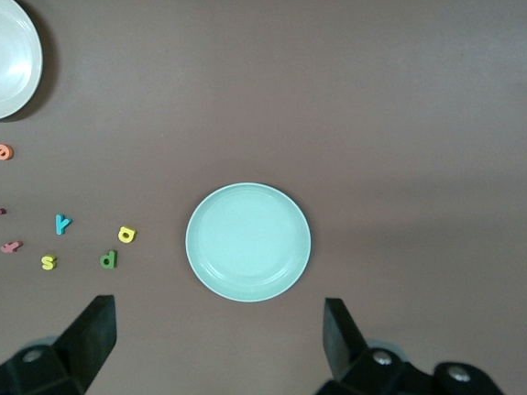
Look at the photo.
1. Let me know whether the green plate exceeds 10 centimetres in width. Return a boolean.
true
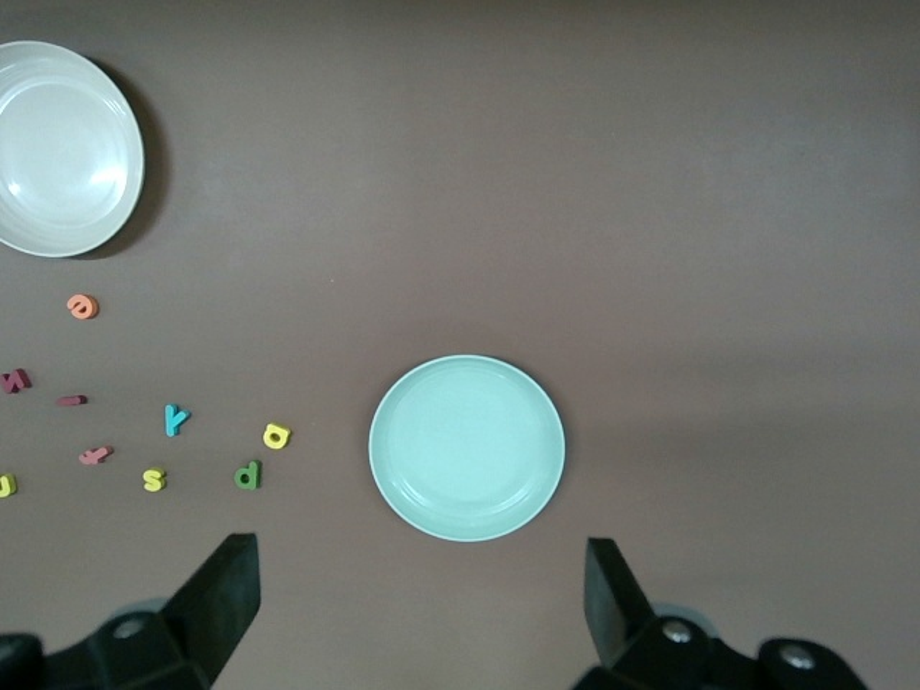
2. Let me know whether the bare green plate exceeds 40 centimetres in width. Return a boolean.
false
